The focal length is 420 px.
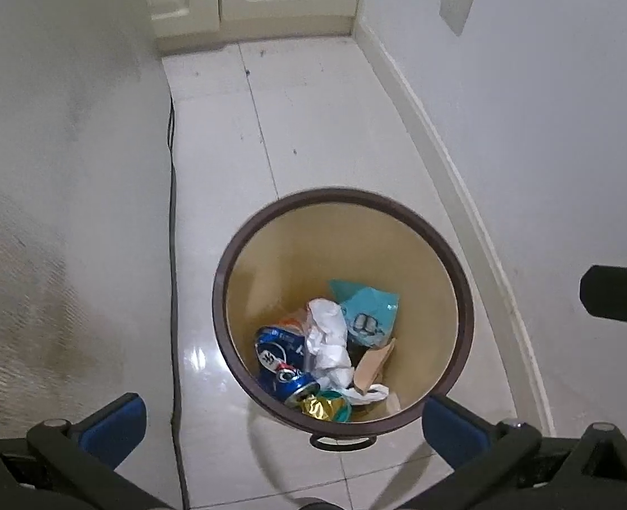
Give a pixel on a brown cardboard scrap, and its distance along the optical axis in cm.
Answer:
(375, 365), 51.8 cm

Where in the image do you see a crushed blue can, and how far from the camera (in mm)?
(282, 359), 517 mm

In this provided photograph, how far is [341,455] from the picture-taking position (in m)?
0.543

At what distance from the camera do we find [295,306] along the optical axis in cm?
56.5

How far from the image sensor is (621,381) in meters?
0.399

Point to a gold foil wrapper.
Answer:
[322,407]

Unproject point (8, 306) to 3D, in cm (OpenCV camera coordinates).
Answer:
(-16.3, 2.4, 18.0)

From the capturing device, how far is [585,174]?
0.435 meters

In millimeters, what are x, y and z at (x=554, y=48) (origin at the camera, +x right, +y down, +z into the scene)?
(312, -273, 427)

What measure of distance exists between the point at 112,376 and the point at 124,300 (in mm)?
93

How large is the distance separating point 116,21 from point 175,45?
19.73 inches

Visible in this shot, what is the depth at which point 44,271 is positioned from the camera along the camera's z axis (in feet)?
0.758

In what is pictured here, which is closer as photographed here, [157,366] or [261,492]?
[157,366]

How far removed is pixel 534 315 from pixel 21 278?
62.9 centimetres

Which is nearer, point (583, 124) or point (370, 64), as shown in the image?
point (583, 124)

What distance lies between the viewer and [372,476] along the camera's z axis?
1.748ft

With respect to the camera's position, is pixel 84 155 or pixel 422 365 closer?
pixel 84 155

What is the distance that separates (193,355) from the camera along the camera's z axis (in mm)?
586

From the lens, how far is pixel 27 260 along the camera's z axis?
0.686ft

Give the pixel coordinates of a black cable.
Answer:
(173, 228)

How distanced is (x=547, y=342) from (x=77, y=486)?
2.050 feet

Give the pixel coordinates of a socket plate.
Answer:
(457, 0)

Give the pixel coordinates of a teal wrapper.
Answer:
(369, 315)
